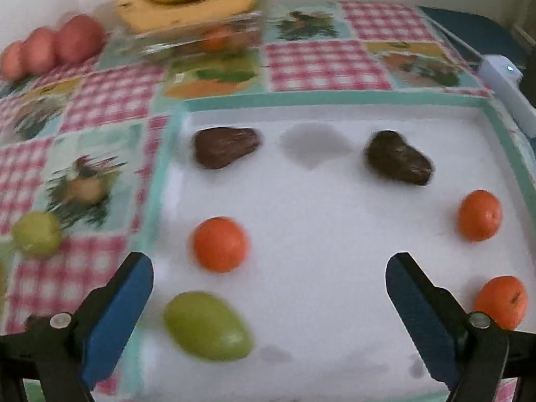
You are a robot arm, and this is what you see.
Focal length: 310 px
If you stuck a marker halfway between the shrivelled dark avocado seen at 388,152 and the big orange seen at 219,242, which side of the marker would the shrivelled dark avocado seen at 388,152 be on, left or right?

right

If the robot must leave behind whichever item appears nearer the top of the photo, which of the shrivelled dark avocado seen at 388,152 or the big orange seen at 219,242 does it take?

the big orange

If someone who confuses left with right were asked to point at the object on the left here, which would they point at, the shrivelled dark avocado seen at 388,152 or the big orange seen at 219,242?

the shrivelled dark avocado

